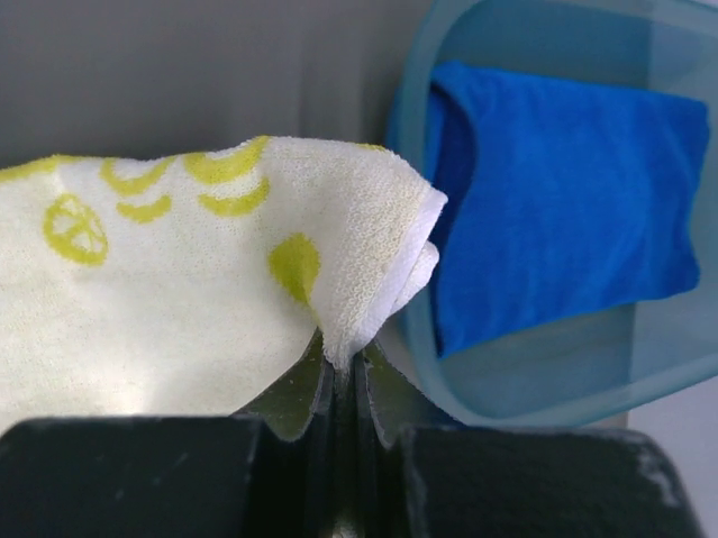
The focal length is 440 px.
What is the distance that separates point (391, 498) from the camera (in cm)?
4.1

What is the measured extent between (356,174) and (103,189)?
9.2 centimetres

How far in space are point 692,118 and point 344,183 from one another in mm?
384

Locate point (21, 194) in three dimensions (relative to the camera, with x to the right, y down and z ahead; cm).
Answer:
(-12.4, -2.7, 16.0)

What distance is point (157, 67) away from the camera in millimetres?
216

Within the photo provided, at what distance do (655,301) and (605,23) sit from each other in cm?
26.4

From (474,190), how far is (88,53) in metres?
0.216

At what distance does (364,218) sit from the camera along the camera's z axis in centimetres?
11.6

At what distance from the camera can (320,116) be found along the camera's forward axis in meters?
0.254

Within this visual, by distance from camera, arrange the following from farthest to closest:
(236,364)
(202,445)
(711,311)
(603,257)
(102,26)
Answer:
1. (711,311)
2. (603,257)
3. (102,26)
4. (236,364)
5. (202,445)

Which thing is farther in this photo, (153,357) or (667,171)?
(667,171)

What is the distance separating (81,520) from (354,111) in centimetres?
25.9

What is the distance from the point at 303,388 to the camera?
8.9 centimetres

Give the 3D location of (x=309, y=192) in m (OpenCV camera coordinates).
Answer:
(-0.014, -0.022, 0.127)

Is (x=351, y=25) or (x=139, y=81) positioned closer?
(x=139, y=81)

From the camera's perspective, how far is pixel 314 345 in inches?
4.66

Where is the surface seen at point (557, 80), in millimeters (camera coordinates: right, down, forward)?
(138, -131, 304)

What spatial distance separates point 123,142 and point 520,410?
10.27 inches

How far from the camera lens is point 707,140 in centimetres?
37.3

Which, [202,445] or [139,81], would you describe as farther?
[139,81]

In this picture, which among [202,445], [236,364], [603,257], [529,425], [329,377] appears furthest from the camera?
[603,257]

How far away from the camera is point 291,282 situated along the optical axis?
13.8 centimetres

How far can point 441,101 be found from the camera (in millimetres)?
247
